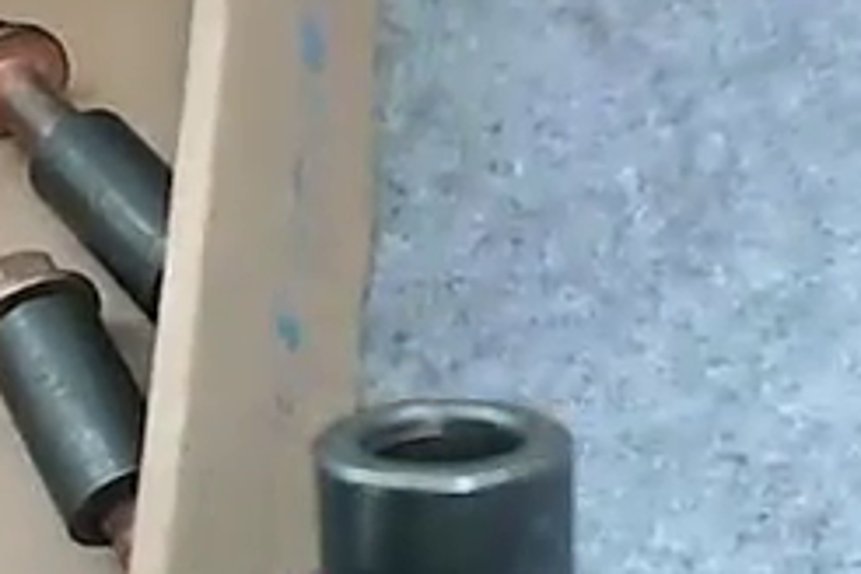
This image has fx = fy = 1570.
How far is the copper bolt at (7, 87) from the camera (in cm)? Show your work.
Physical span ≈ 1.8 cm
Edge pixels: (7, 19), (7, 134)
Span in the image = 134 − 19 = 115 px
Distance from the camera = focal length × physical span / span in the image = 1570 × 1.8 / 115 = 24.6 cm
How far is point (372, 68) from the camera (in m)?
0.249
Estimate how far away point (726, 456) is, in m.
0.210
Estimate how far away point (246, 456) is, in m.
0.190
